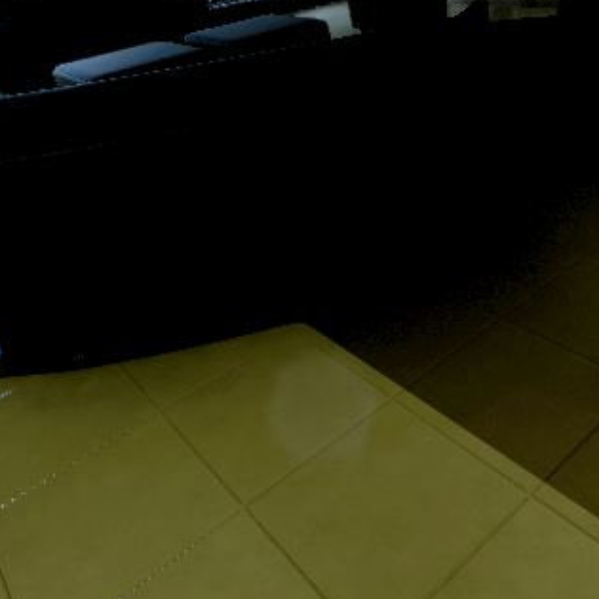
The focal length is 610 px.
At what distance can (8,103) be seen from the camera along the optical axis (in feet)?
5.85

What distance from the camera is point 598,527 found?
129 cm

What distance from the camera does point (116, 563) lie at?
155 centimetres

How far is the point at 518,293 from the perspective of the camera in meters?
2.05

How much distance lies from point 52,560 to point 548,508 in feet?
3.90

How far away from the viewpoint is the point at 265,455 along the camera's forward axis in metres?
1.72

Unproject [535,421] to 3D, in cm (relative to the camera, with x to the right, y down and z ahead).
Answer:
(65, 33, 158)

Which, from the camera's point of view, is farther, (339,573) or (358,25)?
(358,25)

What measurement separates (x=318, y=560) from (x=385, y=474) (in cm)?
27

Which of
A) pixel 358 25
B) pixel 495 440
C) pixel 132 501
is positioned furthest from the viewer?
pixel 358 25

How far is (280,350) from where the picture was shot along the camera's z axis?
2086 mm

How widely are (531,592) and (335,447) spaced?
0.63m

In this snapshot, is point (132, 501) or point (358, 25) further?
point (358, 25)

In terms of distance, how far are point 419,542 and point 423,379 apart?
21.4 inches

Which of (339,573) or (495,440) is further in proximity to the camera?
(495,440)

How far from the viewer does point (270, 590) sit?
1388 millimetres

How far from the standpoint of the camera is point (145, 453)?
1.84 metres

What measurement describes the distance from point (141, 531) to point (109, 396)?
1.91 ft

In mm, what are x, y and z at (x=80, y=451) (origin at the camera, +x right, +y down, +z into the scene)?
(-600, 432, 1905)

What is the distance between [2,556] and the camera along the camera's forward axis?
1.66 meters

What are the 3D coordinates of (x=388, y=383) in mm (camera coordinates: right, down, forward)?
(284, 253, 1836)

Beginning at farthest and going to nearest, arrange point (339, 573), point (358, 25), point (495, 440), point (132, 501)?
point (358, 25) > point (132, 501) > point (495, 440) > point (339, 573)

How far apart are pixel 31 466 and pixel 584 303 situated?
176 cm
